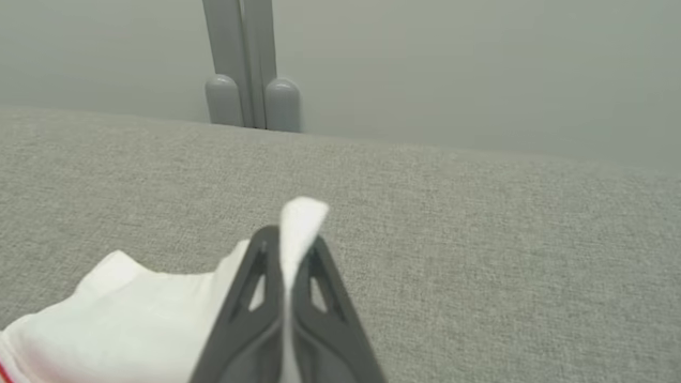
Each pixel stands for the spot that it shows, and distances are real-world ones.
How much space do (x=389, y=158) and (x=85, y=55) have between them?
18.59 inches

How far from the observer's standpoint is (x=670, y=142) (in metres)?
0.587

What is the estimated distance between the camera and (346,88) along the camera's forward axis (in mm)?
600

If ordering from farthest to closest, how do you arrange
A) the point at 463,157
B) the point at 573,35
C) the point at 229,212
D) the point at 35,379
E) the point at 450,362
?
the point at 573,35 → the point at 463,157 → the point at 229,212 → the point at 450,362 → the point at 35,379

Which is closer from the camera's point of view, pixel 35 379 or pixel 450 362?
pixel 35 379

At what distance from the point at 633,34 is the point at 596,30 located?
3.1 centimetres

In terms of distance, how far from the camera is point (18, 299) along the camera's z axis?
20.9 centimetres

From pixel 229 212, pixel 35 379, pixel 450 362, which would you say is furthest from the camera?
pixel 229 212

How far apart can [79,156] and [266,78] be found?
1.109 feet

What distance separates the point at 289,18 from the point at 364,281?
1.308 feet

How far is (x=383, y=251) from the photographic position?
242mm

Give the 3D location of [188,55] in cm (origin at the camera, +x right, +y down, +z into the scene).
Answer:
(-17.5, -15.8, 59.7)

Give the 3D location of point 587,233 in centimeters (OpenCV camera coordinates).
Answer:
(11.2, 2.0, 26.0)

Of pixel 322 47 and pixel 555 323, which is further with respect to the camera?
pixel 322 47

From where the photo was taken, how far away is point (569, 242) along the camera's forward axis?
254 millimetres

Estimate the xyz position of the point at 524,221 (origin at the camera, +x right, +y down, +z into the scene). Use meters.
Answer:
(0.085, 0.014, 0.263)

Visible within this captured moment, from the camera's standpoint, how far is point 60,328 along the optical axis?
0.502ft

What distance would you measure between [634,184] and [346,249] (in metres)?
0.161

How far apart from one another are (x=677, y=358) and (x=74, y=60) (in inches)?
25.41

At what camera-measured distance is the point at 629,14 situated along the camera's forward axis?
1.675ft

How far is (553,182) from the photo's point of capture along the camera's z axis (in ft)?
0.960

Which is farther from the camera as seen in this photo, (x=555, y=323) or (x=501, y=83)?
(x=501, y=83)

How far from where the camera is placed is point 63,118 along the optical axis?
337 millimetres
